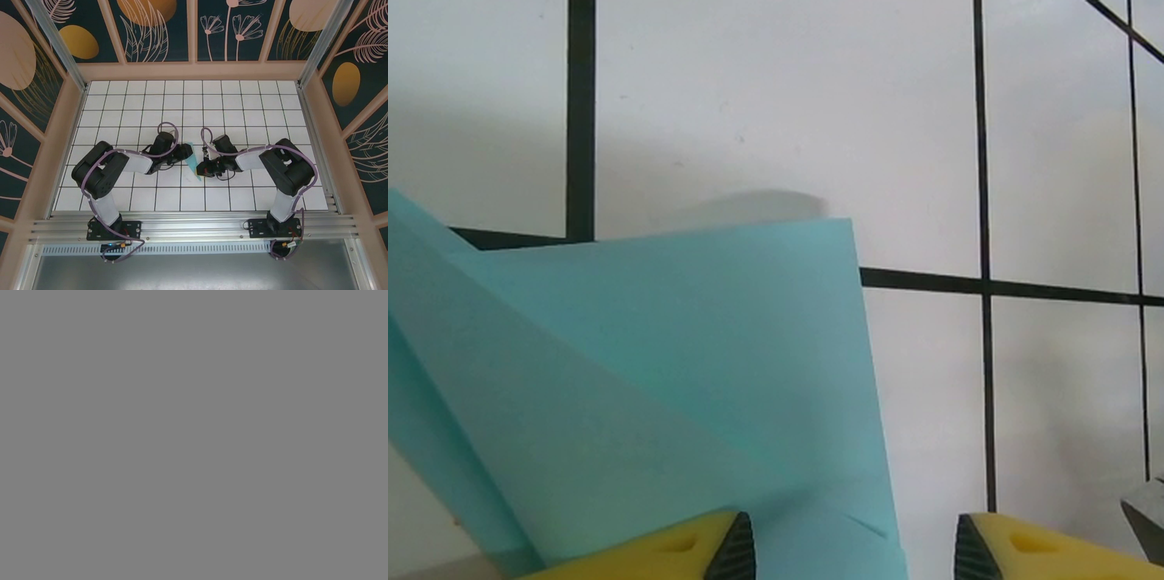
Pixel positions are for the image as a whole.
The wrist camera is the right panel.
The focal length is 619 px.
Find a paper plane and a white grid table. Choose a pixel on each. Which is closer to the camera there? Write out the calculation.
Paper plane: at (663, 391), depth ≈ 9.2 cm
White grid table: at (787, 80), depth ≈ 11.3 cm
Compare the depths: 9.2 < 11.3
Closer to the camera: paper plane
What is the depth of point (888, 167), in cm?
13.1
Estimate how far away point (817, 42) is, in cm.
11.9
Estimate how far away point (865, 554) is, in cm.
12.1
